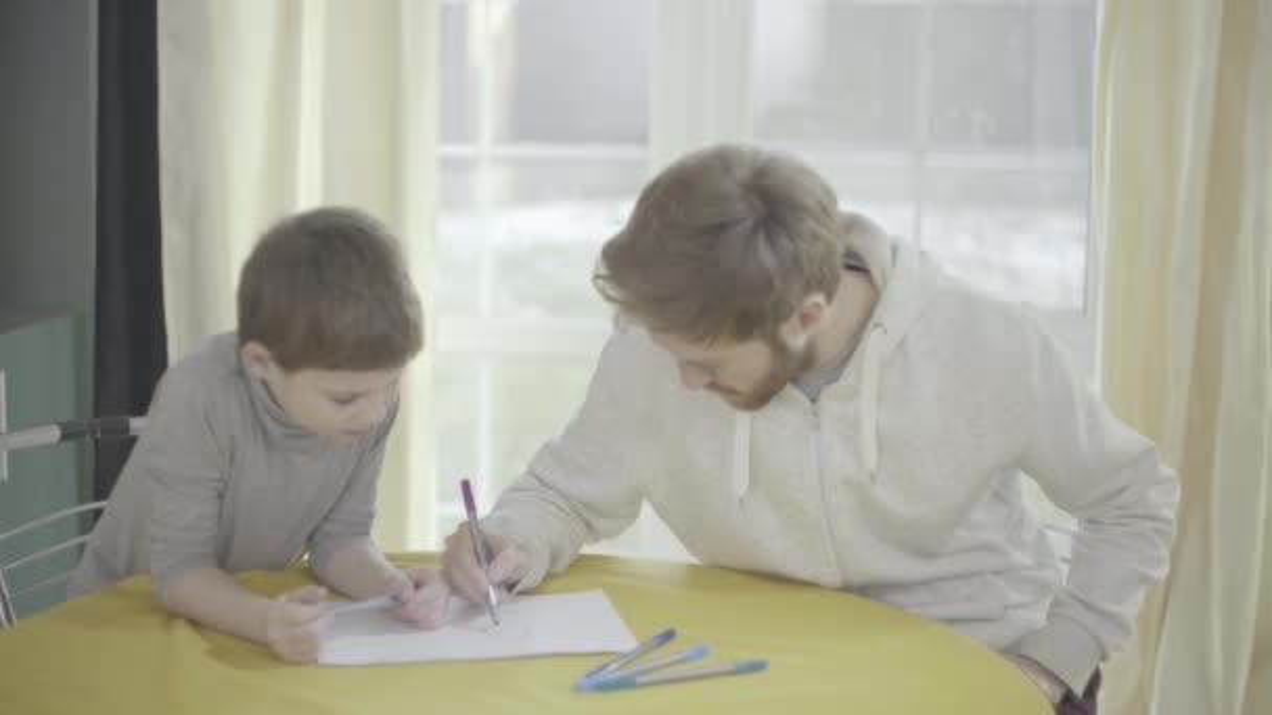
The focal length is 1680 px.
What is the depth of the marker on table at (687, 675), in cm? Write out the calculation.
Edge pixels: (584, 688), (768, 664)
Real size parallel to the image plane ≈ 17.5 cm
Size in the image = √((768 − 584)² + (688 − 664)²) = 186 px
Depth = focal length × real size / size in the image = 1680 × 17.5 / 186 = 158.1 cm
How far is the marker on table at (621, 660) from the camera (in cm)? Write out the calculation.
Edge pixels: (575, 687), (676, 630)
Real size parallel to the image plane ≈ 11.1 cm
Size in the image = √((676 − 575)² + (687 − 630)²) = 116 px
Depth = focal length × real size / size in the image = 1680 × 11.1 / 116 = 160.8 cm
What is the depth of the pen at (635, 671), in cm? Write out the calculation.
Edge pixels: (577, 690), (710, 648)
Real size parallel to the image plane ≈ 13.3 cm
Size in the image = √((710 − 577)² + (690 − 648)²) = 139 px
Depth = focal length × real size / size in the image = 1680 × 13.3 / 139 = 160.7 cm
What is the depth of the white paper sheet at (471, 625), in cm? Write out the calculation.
Edge pixels: (321, 635), (623, 619)
Real size parallel to the image plane ≈ 30.7 cm
Size in the image = √((623 − 321)² + (635 − 619)²) = 302 px
Depth = focal length × real size / size in the image = 1680 × 30.7 / 302 = 170.8 cm
